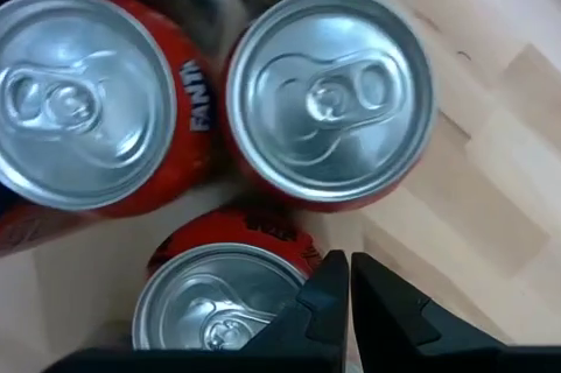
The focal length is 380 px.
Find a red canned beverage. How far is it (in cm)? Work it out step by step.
Position in the image: (328, 106)
Opposite edges: (222, 105), (434, 105)
Apparent span = 434 − 222 = 212 px
True span ≈ 5.6 cm
Depth = focal length × true span ÷ apparent span = 380 × 5.6 ÷ 212 = 10.0 cm
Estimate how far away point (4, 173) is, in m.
0.10
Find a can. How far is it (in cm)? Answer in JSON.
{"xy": [86, 104], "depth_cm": 9.8}
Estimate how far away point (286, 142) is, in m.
0.10
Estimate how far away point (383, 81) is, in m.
0.10
